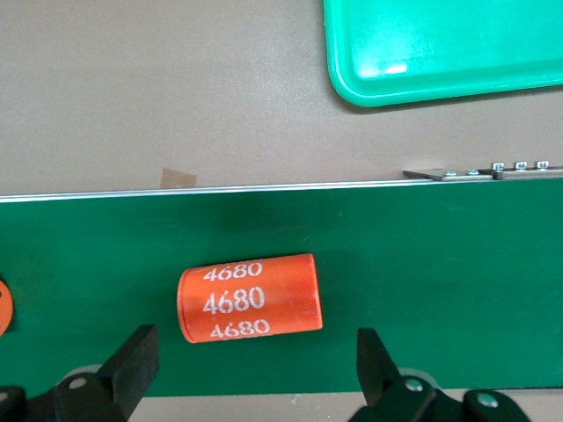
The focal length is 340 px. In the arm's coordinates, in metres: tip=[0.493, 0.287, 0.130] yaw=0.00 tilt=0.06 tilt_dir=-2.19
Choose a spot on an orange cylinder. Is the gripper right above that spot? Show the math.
Orange cylinder: at (251, 297)
Going straight down, the gripper lands at: (265, 309)
Gap right in the image ≈ -0.009 m
Gap up in the image ≈ 0.006 m
Image right, in the arm's axes = (cos(yaw), sin(yaw)) = (cos(0.00), sin(0.00)) = (1.000, 0.000)
Image up, in the arm's axes = (-sin(yaw), cos(yaw)) = (0.000, 1.000)
Move = gap right * image right + gap up * image up = -0.009 * (1.000, 0.000) + 0.006 * (0.000, 1.000) = (-0.009, 0.006) m
Goal = tip + move = (0.493, 0.287) + (-0.009, 0.006) = (0.484, 0.293) m
Distance to move = sqrt((-0.009)^2 + 0.006^2) = 0.011 m
Lined up (within 0.02 m)? 0.011 < 0.02, so yes
